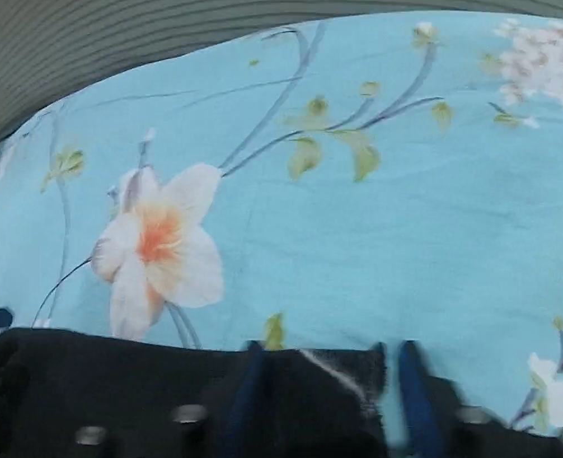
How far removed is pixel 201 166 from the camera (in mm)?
159

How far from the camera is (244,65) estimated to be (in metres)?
0.177

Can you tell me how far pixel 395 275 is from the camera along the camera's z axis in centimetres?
10.6

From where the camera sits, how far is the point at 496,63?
0.404ft

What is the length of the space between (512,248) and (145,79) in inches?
9.42

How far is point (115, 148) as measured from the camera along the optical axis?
0.650 ft

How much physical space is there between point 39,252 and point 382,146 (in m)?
0.227

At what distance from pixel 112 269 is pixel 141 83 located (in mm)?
135

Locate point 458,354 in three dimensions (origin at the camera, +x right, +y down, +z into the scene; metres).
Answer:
(0.052, 0.036, 0.086)

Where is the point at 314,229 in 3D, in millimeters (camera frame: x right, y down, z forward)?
(12, 0, 126)

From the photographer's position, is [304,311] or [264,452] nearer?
[264,452]

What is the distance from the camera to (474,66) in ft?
0.417

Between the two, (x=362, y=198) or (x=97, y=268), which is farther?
(x=97, y=268)

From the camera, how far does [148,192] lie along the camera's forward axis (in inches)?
6.63

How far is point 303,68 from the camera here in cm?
16.1

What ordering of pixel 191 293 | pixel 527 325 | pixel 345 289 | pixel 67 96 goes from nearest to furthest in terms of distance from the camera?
1. pixel 527 325
2. pixel 345 289
3. pixel 191 293
4. pixel 67 96

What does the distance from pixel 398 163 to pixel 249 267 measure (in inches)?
2.71

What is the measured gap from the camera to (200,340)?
4.83 inches

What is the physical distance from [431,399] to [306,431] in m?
0.039

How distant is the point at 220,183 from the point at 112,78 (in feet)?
0.590

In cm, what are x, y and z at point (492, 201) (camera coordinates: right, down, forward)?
(7.2, -1.1, 10.3)

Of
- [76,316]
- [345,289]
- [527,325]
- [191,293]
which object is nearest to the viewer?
[527,325]
